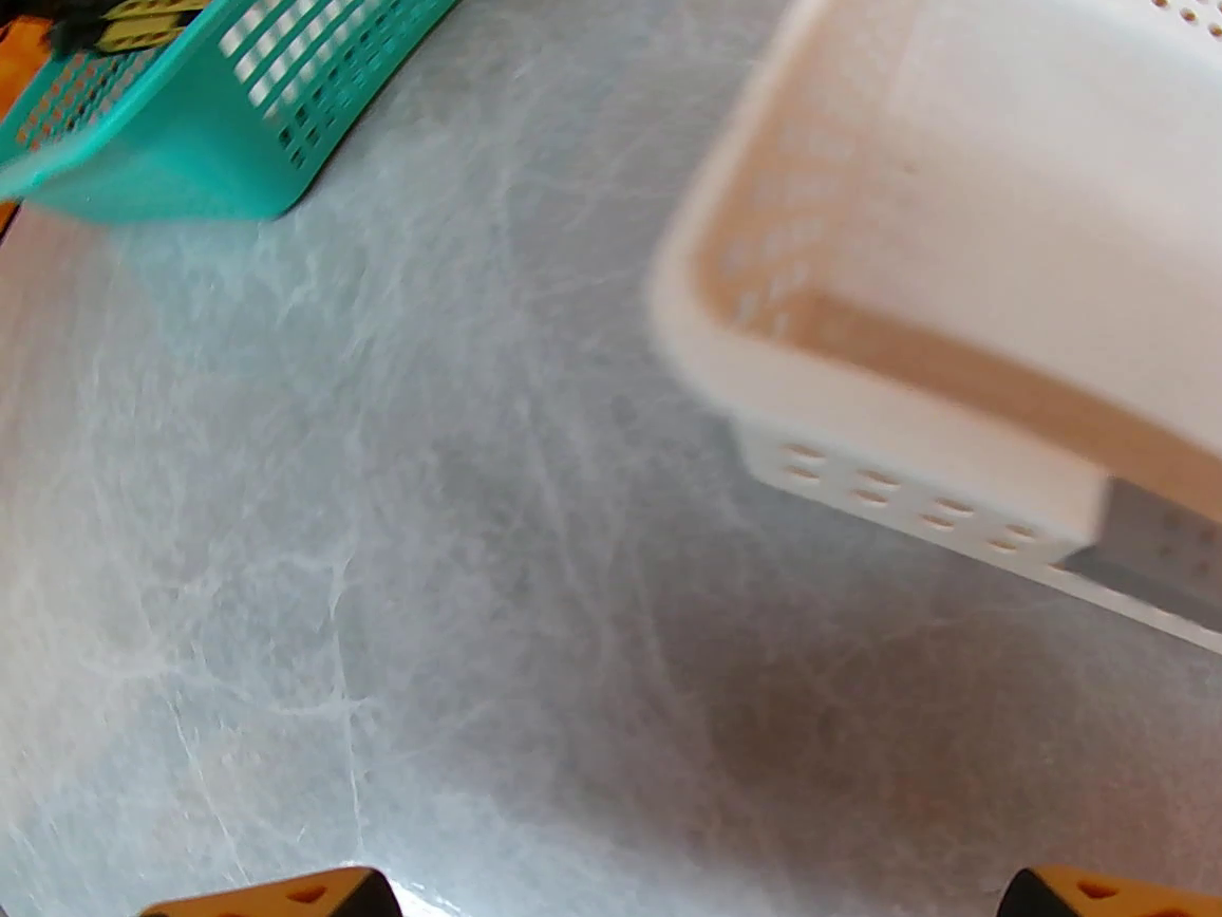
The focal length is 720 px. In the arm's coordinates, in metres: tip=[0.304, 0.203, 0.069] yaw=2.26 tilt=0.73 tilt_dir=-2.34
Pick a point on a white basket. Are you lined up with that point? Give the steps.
White basket: pixel (1011, 238)
Going straight down, the gripper lands at: (720, 829)
Offset right in the image ≈ 0.087 m
Offset up in the image ≈ 0.153 m
Image right, in the arm's axes = (cos(yaw), sin(yaw)) = (cos(2.26), sin(2.26)) = (-0.636, 0.772)
Image up, in the arm's axes = (-sin(yaw), cos(yaw)) = (-0.772, -0.636)
Move = offset right × image right + offset up × image up = 0.087 × (-0.636, 0.772) + 0.153 × (-0.772, -0.636) = (-0.173, -0.030) m
New position = tip + move = (0.304, 0.203) + (-0.173, -0.030) = (0.131, 0.173) m
Distance to move = √((-0.173)² + (-0.030)²) = 0.176 m
Lined up (within 0.02 m)? 0.176 ≥ 0.02, so no
